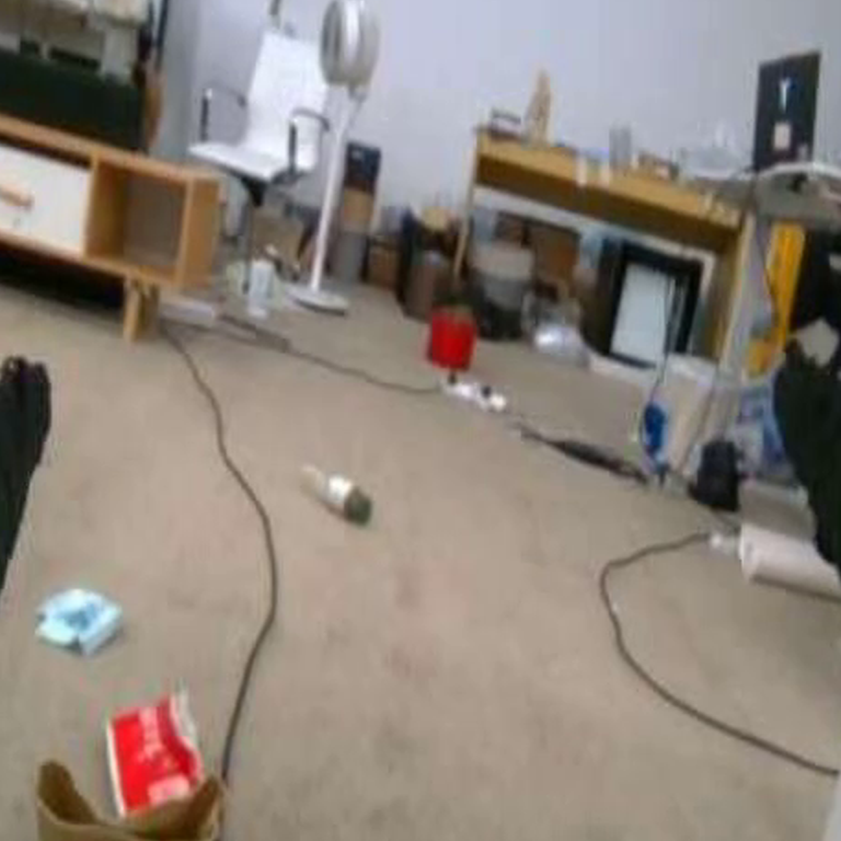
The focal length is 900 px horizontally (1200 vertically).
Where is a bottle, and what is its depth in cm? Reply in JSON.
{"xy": [335, 492], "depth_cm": 172.3}
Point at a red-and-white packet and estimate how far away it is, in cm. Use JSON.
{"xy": [151, 740], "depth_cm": 92.0}
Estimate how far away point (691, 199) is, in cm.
433.6
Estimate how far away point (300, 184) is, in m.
4.459
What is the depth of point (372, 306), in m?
4.242
